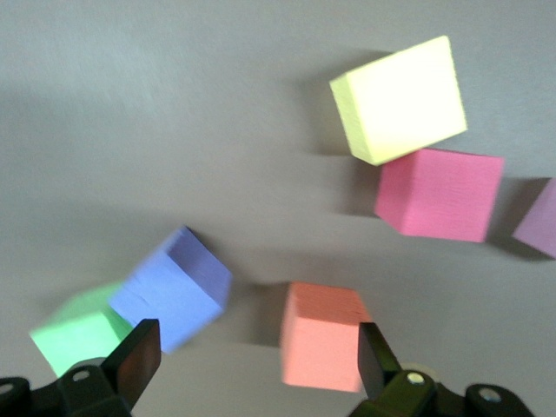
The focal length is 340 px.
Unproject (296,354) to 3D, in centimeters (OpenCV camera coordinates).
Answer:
(1.2, 10.9, 25.7)

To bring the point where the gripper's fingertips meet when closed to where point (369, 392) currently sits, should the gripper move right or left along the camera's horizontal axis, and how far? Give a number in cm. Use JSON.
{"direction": "right", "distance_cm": 4.4}

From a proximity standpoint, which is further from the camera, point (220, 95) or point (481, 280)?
point (481, 280)

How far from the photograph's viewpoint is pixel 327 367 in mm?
261

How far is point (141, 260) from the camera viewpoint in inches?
11.62

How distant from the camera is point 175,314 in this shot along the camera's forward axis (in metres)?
0.244

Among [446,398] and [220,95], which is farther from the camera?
[220,95]

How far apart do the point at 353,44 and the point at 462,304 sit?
0.254 m

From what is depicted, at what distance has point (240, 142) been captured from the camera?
10.64 inches

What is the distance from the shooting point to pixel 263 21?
24.7cm

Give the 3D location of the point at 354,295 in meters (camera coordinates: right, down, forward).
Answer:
(0.066, 0.075, 0.301)

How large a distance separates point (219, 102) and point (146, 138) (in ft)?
0.214

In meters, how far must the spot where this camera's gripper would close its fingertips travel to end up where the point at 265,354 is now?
0.180

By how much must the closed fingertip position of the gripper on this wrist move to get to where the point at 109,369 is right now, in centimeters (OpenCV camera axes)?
(-4.8, -0.9, -5.1)

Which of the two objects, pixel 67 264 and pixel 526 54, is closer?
pixel 526 54

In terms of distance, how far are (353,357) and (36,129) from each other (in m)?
0.305

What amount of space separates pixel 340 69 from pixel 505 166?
6.44 inches

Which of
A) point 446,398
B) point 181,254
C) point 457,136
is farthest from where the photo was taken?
point 457,136

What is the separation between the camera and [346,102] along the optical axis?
0.233 meters

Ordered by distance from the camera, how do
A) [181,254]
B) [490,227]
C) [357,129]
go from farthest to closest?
[490,227] → [181,254] → [357,129]

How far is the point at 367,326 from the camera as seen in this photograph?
0.144 metres

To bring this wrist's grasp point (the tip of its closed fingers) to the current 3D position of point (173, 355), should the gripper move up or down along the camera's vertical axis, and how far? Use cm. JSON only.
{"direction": "down", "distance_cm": 7.6}

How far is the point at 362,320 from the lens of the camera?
262mm

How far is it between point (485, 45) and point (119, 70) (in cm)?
28.0

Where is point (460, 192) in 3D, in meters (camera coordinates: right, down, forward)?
(0.122, -0.013, 0.227)

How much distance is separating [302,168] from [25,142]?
221 mm

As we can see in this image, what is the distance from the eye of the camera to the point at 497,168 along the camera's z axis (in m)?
0.224
